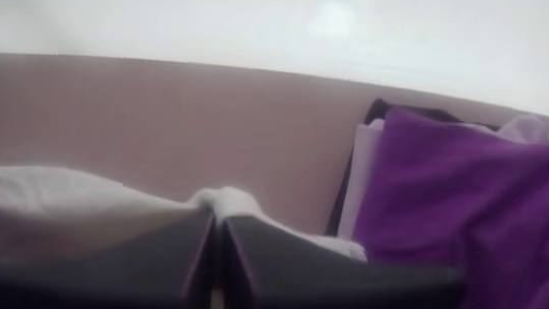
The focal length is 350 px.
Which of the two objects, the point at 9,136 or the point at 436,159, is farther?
the point at 9,136

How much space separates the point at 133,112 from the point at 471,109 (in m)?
0.374

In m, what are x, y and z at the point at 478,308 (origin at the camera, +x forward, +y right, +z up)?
(0.174, 0.129, -0.096)

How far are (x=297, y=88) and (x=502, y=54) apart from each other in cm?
30.4

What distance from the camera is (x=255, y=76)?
375 millimetres

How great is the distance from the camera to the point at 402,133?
0.243 m

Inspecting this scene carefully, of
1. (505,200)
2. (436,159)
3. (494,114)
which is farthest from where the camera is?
(494,114)

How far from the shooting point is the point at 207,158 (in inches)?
13.68

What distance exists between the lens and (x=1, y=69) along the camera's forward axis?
0.479 metres

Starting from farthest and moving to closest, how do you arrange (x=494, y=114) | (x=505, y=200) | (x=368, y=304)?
(x=494, y=114), (x=505, y=200), (x=368, y=304)

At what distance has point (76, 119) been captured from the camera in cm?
39.6

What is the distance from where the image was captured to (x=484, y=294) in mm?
174

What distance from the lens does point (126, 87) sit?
0.401 m

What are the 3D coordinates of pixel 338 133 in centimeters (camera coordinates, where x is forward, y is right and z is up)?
(33.5, 6.2, 1.9)

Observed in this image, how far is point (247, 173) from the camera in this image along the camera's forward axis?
1.100ft

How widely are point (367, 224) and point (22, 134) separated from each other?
464mm

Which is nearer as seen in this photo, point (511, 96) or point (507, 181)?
point (507, 181)

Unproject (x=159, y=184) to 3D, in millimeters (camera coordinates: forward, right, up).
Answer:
(345, -117, -32)

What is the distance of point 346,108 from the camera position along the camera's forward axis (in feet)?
1.127

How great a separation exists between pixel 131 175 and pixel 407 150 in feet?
0.906

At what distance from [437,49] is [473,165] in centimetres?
28.1

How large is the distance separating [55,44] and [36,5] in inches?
5.20

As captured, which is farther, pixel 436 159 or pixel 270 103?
pixel 270 103
